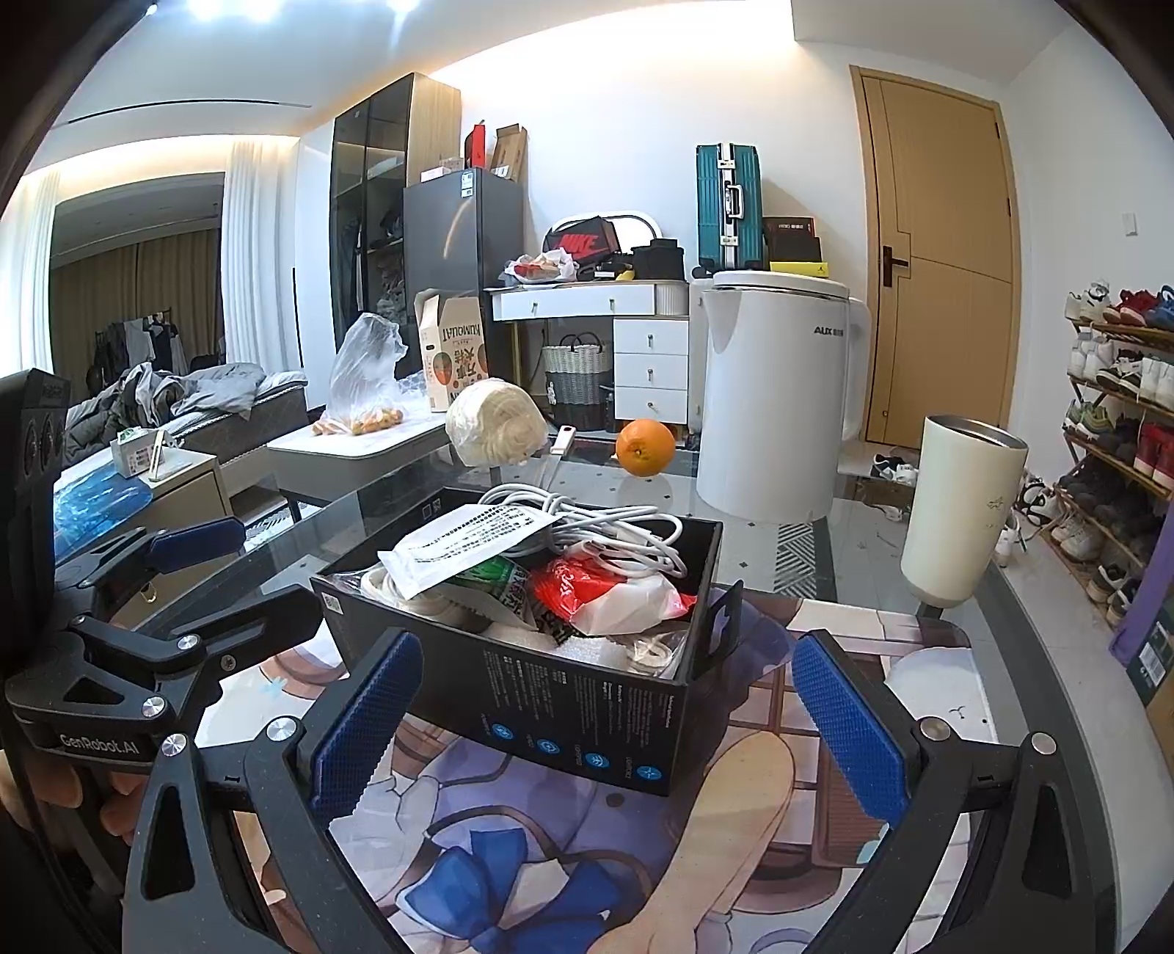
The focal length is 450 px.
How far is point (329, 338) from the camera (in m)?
2.552
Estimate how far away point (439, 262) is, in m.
2.018
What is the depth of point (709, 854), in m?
0.135
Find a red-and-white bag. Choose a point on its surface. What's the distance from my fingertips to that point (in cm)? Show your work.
Where the fingertips would meet: pixel (613, 632), depth ≈ 12.9 cm
Red-and-white bag: pixel (609, 595), depth ≈ 17.4 cm
Forward = object depth - fingertip depth = 17.4 - 12.9 = 4.5 cm
Right of the fingertips ≈ -0.1 cm
Down from the fingertips ≈ -0.3 cm
Total distance = sqrt(forward^2 + right^2 + down^2) = sqrt(4.5^2 + (-0.1)^2 + (-0.3)^2) = 4.5 cm
